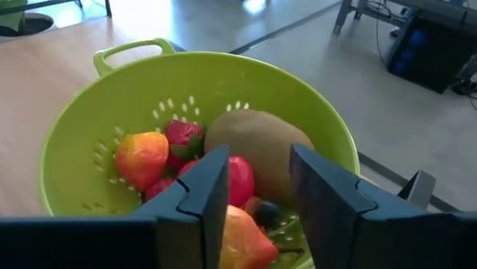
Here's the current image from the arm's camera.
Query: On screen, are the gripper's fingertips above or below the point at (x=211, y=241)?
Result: Above
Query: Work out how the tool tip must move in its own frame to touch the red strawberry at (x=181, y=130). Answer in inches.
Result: 1.8 in left; 0.8 in down; 2.8 in forward
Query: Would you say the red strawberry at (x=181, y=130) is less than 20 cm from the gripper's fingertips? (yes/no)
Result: Yes
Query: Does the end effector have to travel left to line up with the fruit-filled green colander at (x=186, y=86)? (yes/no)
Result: Yes
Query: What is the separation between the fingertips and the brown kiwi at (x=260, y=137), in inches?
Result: 1.7 in
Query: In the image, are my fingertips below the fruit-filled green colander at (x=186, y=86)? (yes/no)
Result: Yes
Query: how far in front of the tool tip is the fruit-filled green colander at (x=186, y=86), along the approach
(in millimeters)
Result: 100 mm
